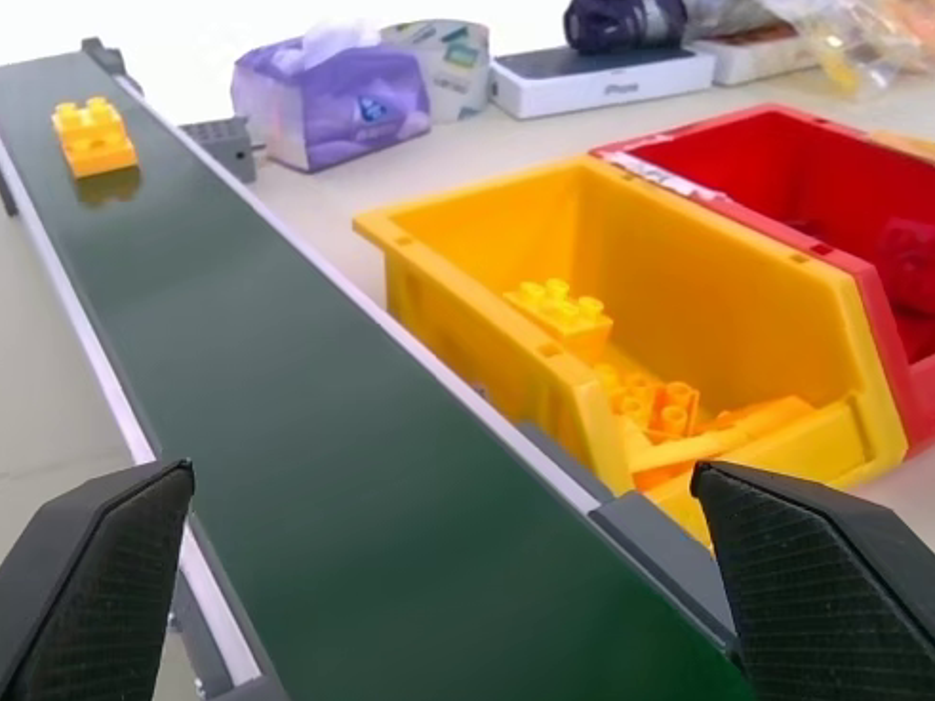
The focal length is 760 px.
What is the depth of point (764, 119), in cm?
37.7
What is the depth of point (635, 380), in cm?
29.2
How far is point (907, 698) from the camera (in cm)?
6.2
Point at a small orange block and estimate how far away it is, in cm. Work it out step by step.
Location: (94, 138)
Opposite edges: (63, 147), (124, 124)
Size in pixels = √((124 − 63)² + (147 − 124)²) = 65 px
Real size ≈ 3.2 cm
Distance = focal length × real size / size in pixels = 760 × 3.2 / 65 = 37.4 cm
